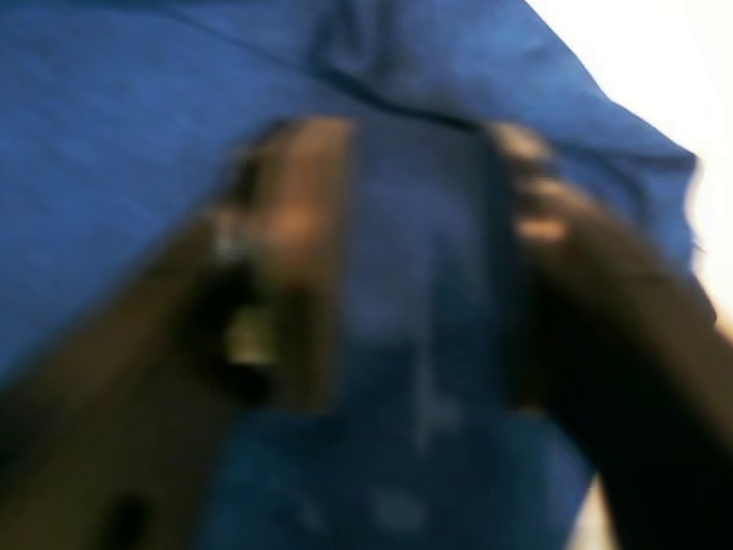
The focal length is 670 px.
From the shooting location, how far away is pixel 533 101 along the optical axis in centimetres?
15.2

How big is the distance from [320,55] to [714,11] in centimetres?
11.1

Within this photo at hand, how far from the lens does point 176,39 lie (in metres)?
0.15

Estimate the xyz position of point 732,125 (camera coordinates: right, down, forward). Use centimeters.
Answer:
(10.2, -4.2, 17.8)

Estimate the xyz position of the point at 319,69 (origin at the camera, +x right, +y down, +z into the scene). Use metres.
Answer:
(-0.011, -0.049, 0.156)

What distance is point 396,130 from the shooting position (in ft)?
0.51

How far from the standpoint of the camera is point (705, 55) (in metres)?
0.18

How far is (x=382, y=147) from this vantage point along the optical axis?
0.15 m

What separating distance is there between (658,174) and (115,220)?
5.02 inches

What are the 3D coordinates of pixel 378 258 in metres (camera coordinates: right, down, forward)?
(0.003, -0.004, 0.154)

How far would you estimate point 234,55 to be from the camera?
0.510 feet

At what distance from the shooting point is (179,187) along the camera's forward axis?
154 mm

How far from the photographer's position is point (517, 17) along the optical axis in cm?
15.2

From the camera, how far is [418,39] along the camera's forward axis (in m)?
0.15
